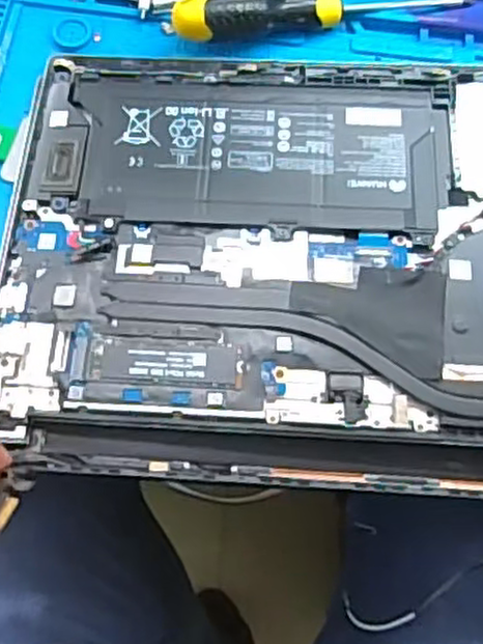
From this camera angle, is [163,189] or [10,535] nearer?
[163,189]

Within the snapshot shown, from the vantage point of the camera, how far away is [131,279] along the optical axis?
1.226ft

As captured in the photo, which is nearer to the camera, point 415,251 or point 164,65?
point 415,251

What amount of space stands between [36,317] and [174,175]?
0.346ft

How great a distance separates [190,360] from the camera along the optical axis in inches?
14.14

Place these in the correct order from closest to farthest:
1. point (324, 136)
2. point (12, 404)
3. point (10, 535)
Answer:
point (12, 404) → point (324, 136) → point (10, 535)

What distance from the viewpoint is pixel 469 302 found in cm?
36.6

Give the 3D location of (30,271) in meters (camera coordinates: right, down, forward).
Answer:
(-0.111, -0.027, 0.377)

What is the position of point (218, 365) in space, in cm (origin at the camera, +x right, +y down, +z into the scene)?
(-1.2, 2.0, 35.9)

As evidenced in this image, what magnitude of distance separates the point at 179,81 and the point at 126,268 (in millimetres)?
121

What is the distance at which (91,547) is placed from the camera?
1.920 ft

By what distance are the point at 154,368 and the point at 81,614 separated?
28.0 cm

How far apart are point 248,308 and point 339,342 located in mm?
49

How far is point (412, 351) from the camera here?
1.169ft

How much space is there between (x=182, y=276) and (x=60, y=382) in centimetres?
8.0

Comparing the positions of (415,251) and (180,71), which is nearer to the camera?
(415,251)

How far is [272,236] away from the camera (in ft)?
1.247

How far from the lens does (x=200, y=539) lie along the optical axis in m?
1.067

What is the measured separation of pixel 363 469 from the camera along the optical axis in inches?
14.48

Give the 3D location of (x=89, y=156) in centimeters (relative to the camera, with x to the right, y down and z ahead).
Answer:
(-8.5, -9.3, 39.5)

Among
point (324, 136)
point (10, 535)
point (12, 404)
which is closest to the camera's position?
point (12, 404)

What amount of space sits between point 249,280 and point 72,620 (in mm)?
316

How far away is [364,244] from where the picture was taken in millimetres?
379
